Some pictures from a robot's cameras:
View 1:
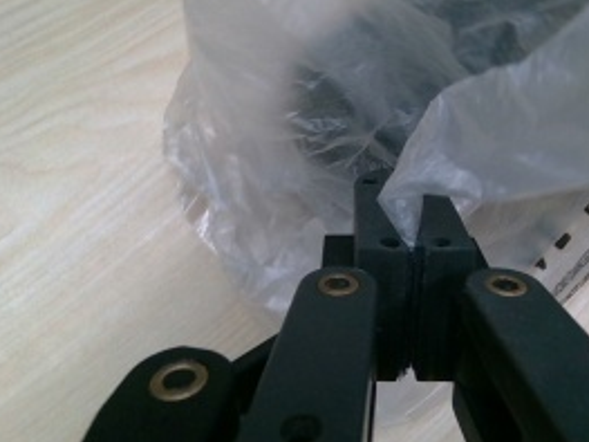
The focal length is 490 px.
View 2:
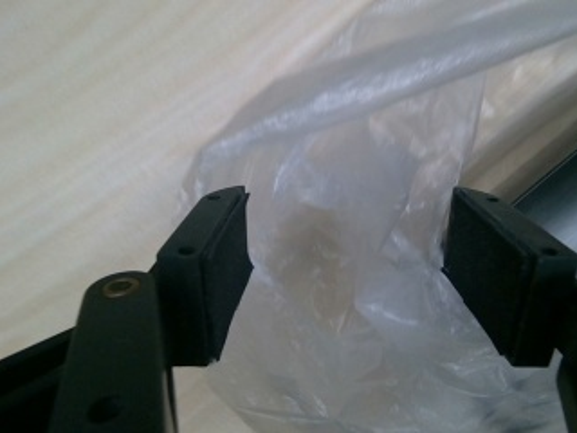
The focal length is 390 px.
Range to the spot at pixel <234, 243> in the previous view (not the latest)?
approx. 17.3 cm
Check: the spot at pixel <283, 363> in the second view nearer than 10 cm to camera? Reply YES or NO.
NO
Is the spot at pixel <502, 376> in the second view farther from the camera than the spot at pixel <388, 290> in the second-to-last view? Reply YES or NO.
YES
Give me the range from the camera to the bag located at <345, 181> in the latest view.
approx. 18.5 cm
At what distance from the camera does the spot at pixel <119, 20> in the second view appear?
approx. 20.2 cm
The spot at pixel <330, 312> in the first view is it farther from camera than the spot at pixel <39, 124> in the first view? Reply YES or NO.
NO
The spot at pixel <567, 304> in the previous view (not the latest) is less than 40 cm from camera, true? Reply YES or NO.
YES
